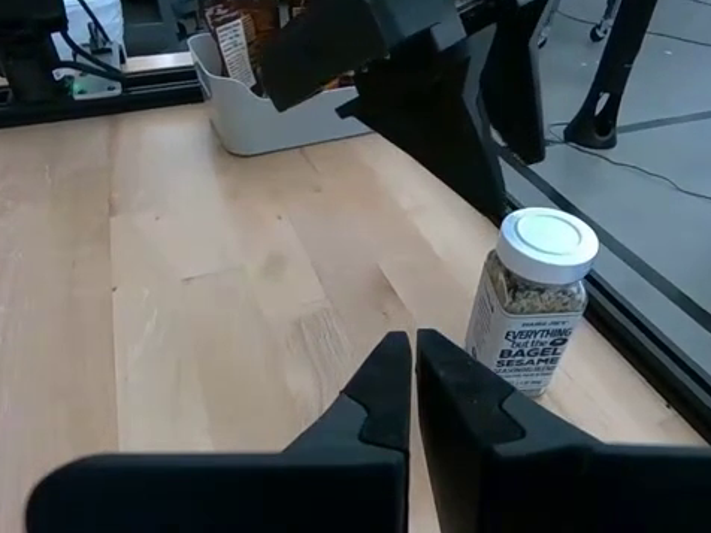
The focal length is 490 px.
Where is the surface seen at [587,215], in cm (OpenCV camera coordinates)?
(91.8, -20.0, 189.2)

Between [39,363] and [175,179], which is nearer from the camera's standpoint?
[39,363]

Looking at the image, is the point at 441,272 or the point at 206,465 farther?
the point at 441,272

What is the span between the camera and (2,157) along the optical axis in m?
0.48

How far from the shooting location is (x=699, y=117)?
2615 millimetres

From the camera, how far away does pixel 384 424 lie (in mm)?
65

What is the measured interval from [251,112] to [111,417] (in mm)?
296

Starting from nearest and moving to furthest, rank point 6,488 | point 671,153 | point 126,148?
point 6,488 < point 126,148 < point 671,153

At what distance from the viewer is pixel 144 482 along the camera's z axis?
3.6cm

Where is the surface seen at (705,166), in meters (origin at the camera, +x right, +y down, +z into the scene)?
(1.627, -0.465, 2.205)

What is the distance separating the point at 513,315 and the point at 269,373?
147 millimetres

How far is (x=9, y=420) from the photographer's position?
0.27 meters

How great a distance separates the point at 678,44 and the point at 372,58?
4.48 meters

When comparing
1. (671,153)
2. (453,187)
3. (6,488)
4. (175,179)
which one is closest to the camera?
(453,187)

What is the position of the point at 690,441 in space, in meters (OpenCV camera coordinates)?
(0.186, 0.097, 0.262)

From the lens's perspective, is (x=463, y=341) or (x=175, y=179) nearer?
(x=463, y=341)

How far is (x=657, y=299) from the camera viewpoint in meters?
1.54

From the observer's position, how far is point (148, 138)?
1.681ft

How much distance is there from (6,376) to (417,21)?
30.2 cm

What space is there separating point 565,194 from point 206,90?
1.84 metres

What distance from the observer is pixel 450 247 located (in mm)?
385

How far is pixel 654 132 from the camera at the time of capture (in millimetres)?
2463

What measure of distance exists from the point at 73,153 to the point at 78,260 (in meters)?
0.18
